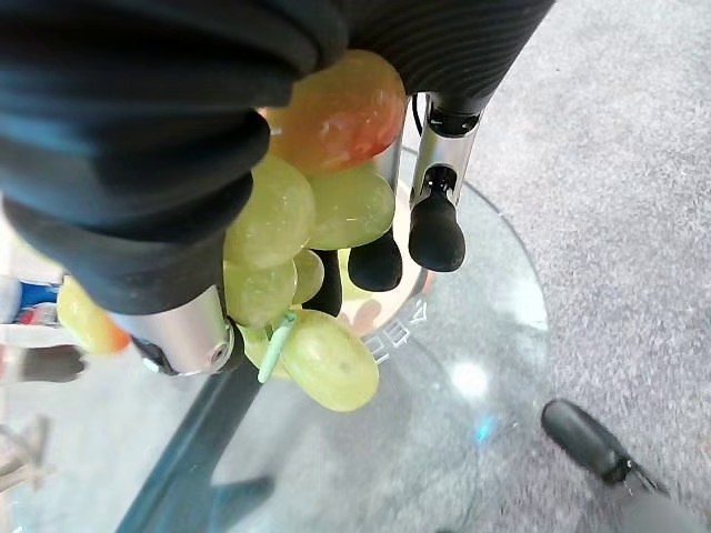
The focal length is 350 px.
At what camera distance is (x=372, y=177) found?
110mm

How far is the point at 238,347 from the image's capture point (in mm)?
104

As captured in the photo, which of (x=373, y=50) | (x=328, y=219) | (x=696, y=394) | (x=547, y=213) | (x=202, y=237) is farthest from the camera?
(x=547, y=213)

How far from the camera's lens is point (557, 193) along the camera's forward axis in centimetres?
66.4

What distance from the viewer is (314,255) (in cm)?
12.4

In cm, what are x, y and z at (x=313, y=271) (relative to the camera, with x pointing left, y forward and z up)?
(0.8, 12.5, 0.5)

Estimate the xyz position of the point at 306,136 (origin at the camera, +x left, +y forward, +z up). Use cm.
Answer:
(0.8, 9.5, 4.0)

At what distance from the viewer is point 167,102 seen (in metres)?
0.047

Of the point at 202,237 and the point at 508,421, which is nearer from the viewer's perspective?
the point at 202,237

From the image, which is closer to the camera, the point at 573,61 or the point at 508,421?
the point at 508,421

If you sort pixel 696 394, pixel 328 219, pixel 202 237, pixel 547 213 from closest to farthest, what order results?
1. pixel 202 237
2. pixel 328 219
3. pixel 696 394
4. pixel 547 213

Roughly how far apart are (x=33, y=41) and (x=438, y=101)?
100 mm

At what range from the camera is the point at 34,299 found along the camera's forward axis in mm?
437

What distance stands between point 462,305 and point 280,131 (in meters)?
0.658

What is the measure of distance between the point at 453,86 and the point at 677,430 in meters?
0.701

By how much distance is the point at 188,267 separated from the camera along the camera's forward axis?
0.067m

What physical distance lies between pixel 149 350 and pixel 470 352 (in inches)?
26.31

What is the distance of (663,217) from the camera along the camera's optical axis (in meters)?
0.596

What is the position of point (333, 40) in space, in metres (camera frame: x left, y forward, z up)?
(0.001, 0.063, 0.044)

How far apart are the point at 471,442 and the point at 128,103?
718 mm

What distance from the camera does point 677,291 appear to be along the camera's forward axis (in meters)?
0.569

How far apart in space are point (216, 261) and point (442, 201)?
0.090 metres

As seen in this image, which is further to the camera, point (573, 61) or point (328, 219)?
point (573, 61)
